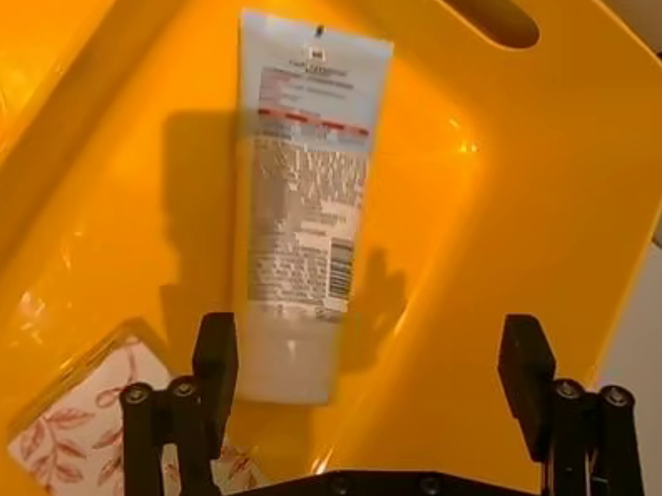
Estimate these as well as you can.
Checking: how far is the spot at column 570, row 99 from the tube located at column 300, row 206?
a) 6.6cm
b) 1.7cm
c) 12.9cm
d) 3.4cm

c

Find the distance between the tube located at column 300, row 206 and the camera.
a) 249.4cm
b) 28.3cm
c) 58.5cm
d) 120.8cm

b

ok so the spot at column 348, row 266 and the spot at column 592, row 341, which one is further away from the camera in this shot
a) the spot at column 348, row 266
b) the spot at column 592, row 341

a

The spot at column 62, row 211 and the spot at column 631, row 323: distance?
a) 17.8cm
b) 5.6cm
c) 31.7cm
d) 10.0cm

c

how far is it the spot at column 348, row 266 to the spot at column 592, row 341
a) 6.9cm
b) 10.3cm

b

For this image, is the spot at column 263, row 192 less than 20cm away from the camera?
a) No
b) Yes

a

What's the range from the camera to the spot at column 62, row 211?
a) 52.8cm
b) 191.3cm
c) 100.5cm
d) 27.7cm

d

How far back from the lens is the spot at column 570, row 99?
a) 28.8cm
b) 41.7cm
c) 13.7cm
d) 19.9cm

a

